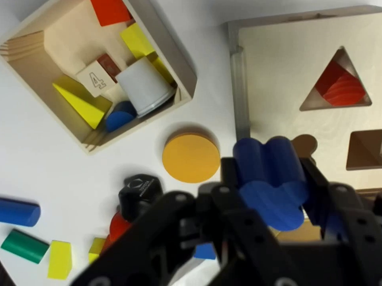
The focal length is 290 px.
From where the picture was taken, the blue clover-shaped block seen at column 272, row 202 is about 139 mm away.
In terms of distance to the camera, between the point at column 376, row 161 and the orange disc seen at column 191, row 158 the larger belongs to the orange disc seen at column 191, row 158.
In the real scene, the blue clover-shaped block seen at column 272, row 202 and the orange disc seen at column 191, row 158 are separated by 219 mm, point to point.
The point at column 255, row 56 appears at a camera distance of 179 mm.
Between the point at column 361, row 185 and the point at column 65, row 86, the one that comes first in depth is the point at column 361, row 185.
Judging by eye, the point at column 26, row 113 is 364 mm from the camera.
The distance between the lens and the point at column 371, row 66 is 178 mm.
Seen from the camera, the point at column 316, row 61 lies at a depth of 178 mm.
